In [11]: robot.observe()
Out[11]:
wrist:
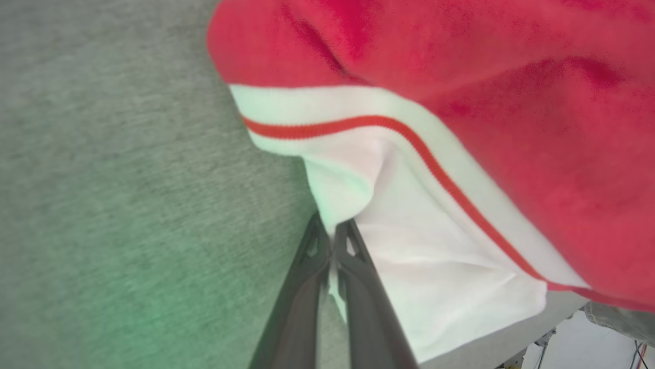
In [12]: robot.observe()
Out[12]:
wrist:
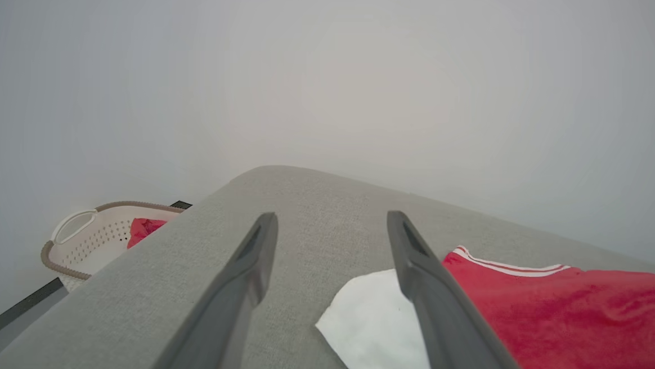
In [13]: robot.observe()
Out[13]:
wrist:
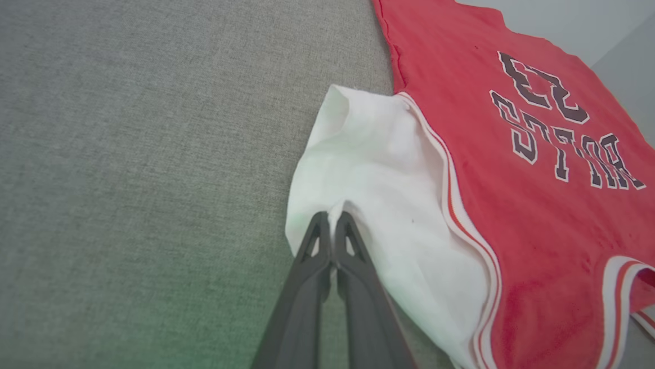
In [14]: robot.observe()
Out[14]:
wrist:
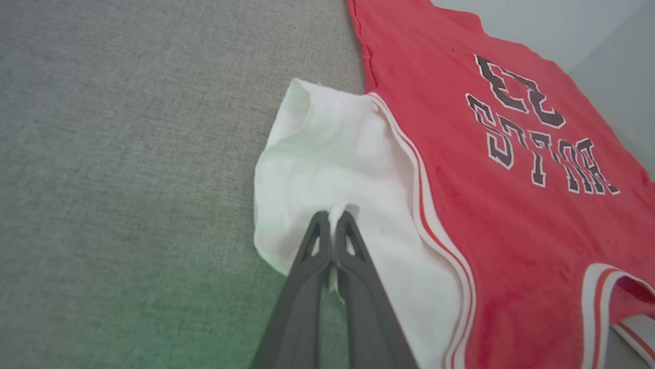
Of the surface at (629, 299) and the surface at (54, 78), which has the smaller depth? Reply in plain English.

The surface at (629, 299) and the surface at (54, 78) differ in depth, and the closer of them is the surface at (54, 78).

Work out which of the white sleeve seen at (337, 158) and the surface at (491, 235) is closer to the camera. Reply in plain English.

In the depth comparison of the white sleeve seen at (337, 158) and the surface at (491, 235), the closer one is the white sleeve seen at (337, 158).

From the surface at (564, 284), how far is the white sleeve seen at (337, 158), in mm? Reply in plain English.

As the crow flies, the surface at (564, 284) to the white sleeve seen at (337, 158) is 143 millimetres.

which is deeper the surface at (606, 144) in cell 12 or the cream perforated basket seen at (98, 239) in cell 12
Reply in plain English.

Of the two, the surface at (606, 144) in cell 12 and the cream perforated basket seen at (98, 239) in cell 12, the farther is the cream perforated basket seen at (98, 239) in cell 12.

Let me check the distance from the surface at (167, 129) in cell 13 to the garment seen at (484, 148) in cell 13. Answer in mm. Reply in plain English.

A string stretched from the surface at (167, 129) in cell 13 to the garment seen at (484, 148) in cell 13 would measure 182 millimetres.

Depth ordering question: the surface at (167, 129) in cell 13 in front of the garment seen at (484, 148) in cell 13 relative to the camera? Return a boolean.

true

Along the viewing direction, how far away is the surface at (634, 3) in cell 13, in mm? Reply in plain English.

Along the camera's viewing axis, the surface at (634, 3) in cell 13 is 466 millimetres out.

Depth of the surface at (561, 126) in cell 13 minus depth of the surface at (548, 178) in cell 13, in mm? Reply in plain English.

The offset in depth of the surface at (561, 126) in cell 13 relative to the surface at (548, 178) in cell 13 is 40 millimetres.

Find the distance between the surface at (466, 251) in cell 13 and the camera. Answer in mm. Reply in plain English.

In camera coordinates, the surface at (466, 251) in cell 13 has a depth of 130 millimetres.

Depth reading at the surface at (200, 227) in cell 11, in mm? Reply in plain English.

The camera depth at the surface at (200, 227) in cell 11 is 84 millimetres.

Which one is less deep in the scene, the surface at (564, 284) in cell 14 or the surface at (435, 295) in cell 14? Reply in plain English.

Of the surface at (564, 284) in cell 14 and the surface at (435, 295) in cell 14, nearest the camera position is the surface at (435, 295) in cell 14.

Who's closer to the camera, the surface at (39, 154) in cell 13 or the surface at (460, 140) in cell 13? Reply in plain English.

Of the surface at (39, 154) in cell 13 and the surface at (460, 140) in cell 13, the shallower in depth is the surface at (39, 154) in cell 13.

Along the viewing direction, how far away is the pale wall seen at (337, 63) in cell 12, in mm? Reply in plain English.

The camera sees the pale wall seen at (337, 63) in cell 12 at a depth of 569 millimetres.

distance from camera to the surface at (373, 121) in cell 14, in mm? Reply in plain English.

Relative to the camera, the surface at (373, 121) in cell 14 sits at a depth of 139 millimetres.

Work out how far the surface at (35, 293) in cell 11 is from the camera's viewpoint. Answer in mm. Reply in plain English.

Seen from the camera, the surface at (35, 293) in cell 11 lies at a depth of 78 millimetres.

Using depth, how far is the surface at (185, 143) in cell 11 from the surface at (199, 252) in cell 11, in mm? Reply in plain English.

In the real scene, the surface at (185, 143) in cell 11 and the surface at (199, 252) in cell 11 are separated by 34 millimetres, point to point.

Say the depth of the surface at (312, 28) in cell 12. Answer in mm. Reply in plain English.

The camera is separated from the surface at (312, 28) in cell 12 by 548 millimetres.

